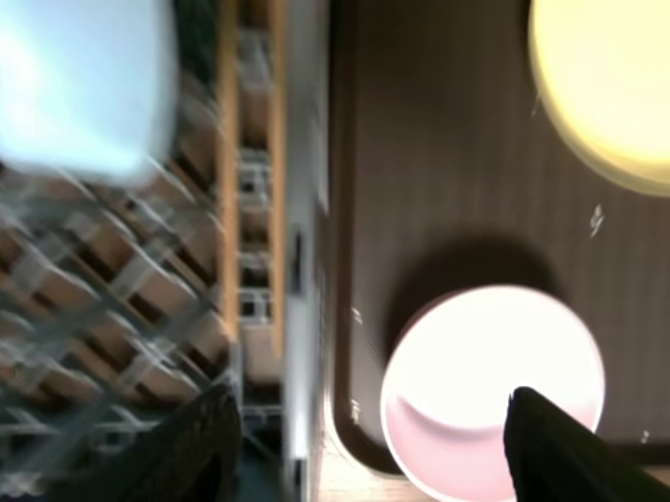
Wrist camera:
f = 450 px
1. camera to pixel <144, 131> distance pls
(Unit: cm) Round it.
about 17 cm
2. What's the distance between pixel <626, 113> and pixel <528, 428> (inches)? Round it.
about 10 in
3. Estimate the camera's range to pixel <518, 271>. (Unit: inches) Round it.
about 11 in
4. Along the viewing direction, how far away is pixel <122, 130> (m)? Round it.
about 0.17 m
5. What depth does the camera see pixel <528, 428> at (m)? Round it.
about 0.08 m
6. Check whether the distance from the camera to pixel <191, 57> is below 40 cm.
yes
